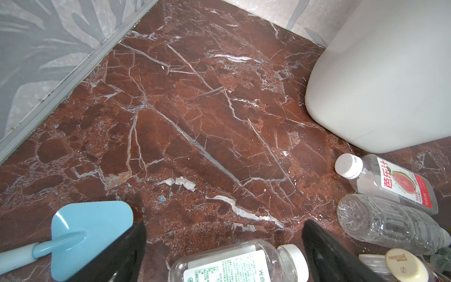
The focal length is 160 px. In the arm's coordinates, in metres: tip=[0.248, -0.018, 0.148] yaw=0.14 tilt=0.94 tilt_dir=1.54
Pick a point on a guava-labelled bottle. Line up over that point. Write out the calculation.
Guava-labelled bottle: at (251, 260)
Where the gripper would land: (199, 227)
Offset right in the picture ≈ 0.056 m
Offset up in the picture ≈ -0.032 m
Picture right, in the arm's axes = (cos(yaw), sin(yaw)) = (cos(0.14), sin(0.14)) = (0.990, 0.140)
Picture up, in the arm's axes = (-sin(yaw), cos(yaw)) = (-0.140, 0.990)
Move = offset right × picture right + offset up × picture up = 0.056 × (0.990, 0.140) + (-0.032) × (-0.140, 0.990) = (0.060, -0.024) m
Target = tip + move = (0.248, -0.018) + (0.060, -0.024) = (0.308, -0.042) m
Length of the move = √(0.060² + (-0.024)²) = 0.065 m
Lined up already (within 0.02 m)? 0.065 ≥ 0.02, so no
